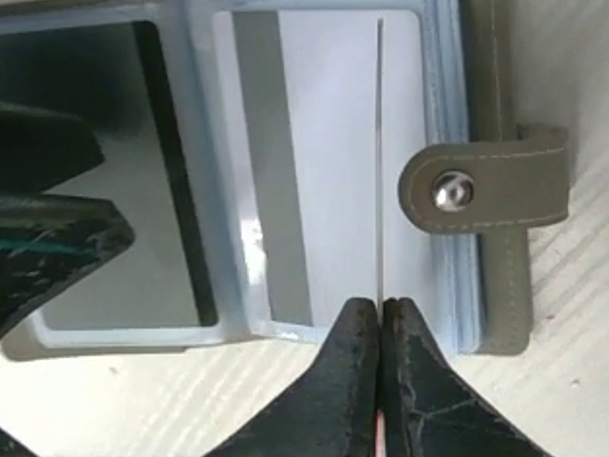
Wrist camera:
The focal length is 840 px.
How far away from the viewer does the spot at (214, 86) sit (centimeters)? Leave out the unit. 21.3
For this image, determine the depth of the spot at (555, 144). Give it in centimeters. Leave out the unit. 18.3
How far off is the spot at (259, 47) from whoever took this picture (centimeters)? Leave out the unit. 20.5
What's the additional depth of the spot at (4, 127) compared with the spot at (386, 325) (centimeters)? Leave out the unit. 7.0
